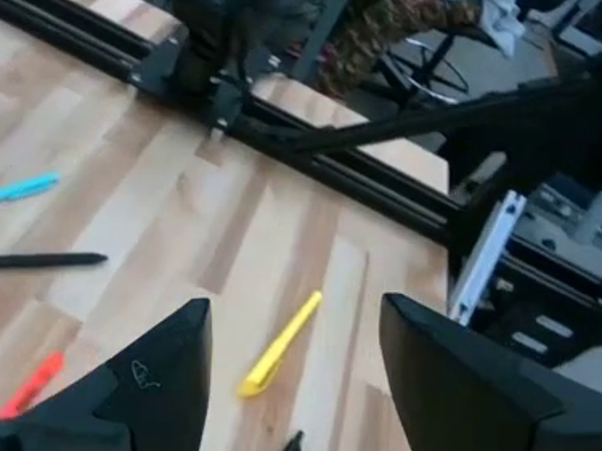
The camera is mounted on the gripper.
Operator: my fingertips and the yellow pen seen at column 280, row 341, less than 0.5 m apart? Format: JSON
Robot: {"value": true}
